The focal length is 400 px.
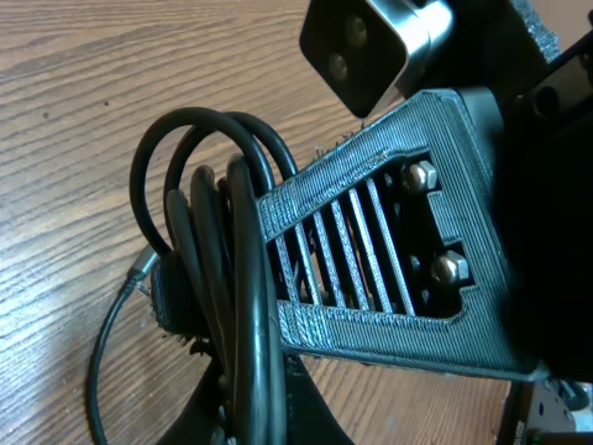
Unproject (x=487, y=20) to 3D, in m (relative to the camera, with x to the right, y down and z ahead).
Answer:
(0.054, -0.057, 0.117)

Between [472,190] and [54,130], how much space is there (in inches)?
9.89

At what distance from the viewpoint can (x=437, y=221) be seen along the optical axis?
0.286 ft

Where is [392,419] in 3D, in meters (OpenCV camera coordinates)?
(0.075, 0.156, 0.322)

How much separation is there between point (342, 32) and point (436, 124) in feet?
0.19

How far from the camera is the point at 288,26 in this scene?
478mm

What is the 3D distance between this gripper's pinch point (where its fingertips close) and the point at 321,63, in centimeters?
10.6

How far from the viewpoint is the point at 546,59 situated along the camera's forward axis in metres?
0.10

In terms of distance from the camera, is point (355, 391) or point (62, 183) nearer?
point (62, 183)

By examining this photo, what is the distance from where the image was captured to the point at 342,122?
461 millimetres

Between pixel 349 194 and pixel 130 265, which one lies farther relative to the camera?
pixel 130 265

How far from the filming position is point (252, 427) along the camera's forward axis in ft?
0.20

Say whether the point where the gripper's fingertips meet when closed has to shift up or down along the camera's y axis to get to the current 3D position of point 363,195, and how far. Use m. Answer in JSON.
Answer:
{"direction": "up", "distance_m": 0.040}

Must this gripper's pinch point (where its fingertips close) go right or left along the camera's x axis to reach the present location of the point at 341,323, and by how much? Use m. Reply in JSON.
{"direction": "right", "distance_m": 0.017}

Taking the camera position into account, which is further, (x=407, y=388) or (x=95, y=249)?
(x=407, y=388)

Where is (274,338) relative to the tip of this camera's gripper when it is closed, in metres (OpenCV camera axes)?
(0.004, -0.015, -0.028)

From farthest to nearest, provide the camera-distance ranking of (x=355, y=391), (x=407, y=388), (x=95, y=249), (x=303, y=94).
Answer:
1. (x=303, y=94)
2. (x=407, y=388)
3. (x=355, y=391)
4. (x=95, y=249)

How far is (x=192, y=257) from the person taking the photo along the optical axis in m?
0.08

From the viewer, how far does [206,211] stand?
0.08m

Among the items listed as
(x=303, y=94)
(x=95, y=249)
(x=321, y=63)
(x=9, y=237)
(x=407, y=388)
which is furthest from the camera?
(x=303, y=94)

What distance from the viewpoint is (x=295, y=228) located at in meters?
0.09

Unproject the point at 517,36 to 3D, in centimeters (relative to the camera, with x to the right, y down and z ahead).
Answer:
(5.8, -4.9, 10.9)

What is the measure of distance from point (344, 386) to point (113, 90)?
0.28m

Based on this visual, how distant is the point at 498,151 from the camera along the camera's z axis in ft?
0.29

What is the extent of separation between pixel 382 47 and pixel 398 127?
0.04 metres

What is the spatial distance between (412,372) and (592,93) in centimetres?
32.1

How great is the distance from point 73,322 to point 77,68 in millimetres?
178
